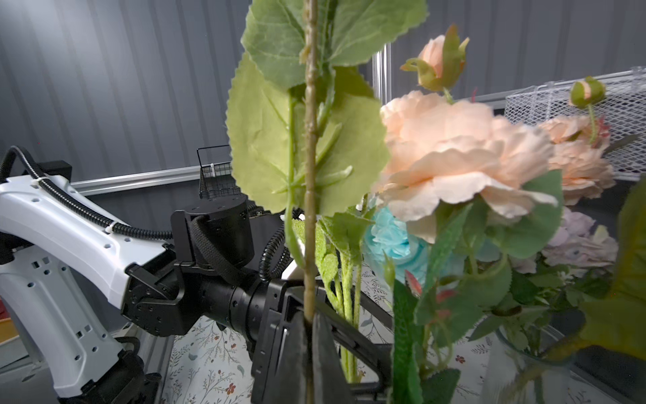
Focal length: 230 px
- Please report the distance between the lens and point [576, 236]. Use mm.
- Around 214 mm
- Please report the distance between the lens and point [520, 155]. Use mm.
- Around 93 mm
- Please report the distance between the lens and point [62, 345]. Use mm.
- Around 306 mm
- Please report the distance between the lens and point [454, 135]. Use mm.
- Around 102 mm
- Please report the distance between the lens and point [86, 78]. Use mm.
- Around 501 mm
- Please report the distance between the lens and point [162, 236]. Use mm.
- Around 273 mm
